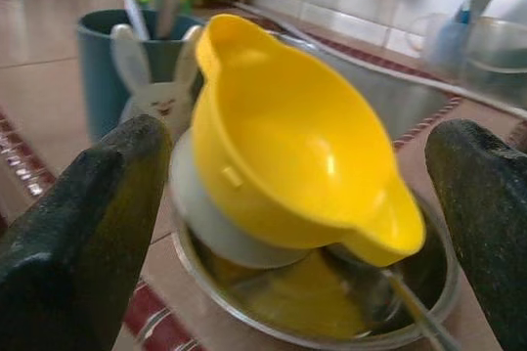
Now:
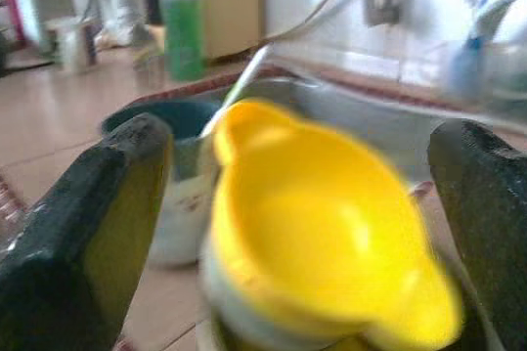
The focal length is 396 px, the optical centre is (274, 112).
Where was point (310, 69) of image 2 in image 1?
[297, 25]
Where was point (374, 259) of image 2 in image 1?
[352, 186]
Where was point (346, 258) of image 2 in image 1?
[325, 183]
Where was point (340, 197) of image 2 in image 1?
[326, 127]
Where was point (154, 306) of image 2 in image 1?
hidden
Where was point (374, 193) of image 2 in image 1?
[360, 126]
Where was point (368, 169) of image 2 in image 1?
[356, 103]
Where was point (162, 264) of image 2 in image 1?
hidden
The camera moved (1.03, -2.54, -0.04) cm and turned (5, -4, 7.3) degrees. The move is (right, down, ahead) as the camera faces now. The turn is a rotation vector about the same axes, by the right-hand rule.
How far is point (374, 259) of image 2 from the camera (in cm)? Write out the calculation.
Match in image 1: (352, 186)
Lens distortion: small
With the camera's turn undone = (352, 186) rotated by (-5, 4, -7.3) degrees = (394, 211)
Parallax in y = 211 - 259 = -48 px
Pixels from centre = 211 - 112 = 99 px
Depth = (focal length · move down - pixels from centre · move ahead) / parallax = (396 · (-2.54) - 99 · (-0.04)) / (-48) = (-1005.84 - (-3.96)) / (-48) = -1001.88 / (-48) = 20.9 cm
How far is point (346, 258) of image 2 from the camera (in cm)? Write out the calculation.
Match in image 1: (325, 183)
Lens distortion: small
With the camera's turn undone = (325, 183) rotated by (-5, 4, -7.3) degrees = (366, 211)
Parallax in y = 211 - 258 = -47 px
Pixels from centre = 211 - 112 = 99 px
Depth = (focal length · move down - pixels from centre · move ahead) / parallax = (396 · (-2.54) - 99 · (-0.04)) / (-47) = (-1005.84 - (-3.96)) / (-47) = -1001.88 / (-47) = 21.3 cm
